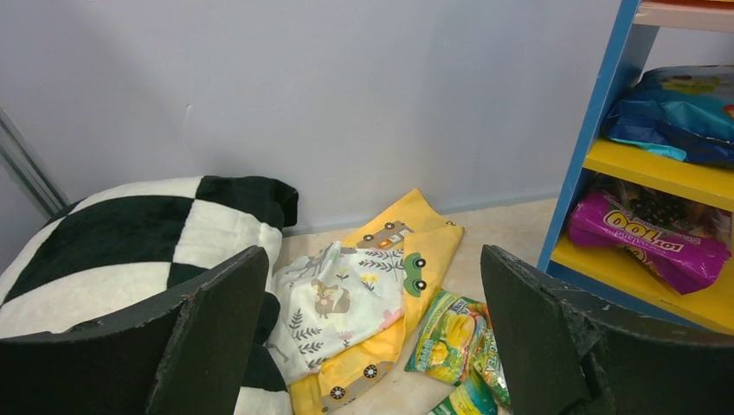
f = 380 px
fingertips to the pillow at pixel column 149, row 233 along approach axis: 17 cm
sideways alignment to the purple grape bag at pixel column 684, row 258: right by 29 cm
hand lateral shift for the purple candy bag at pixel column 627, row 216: right by 27 cm
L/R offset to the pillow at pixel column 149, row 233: left by 26 cm
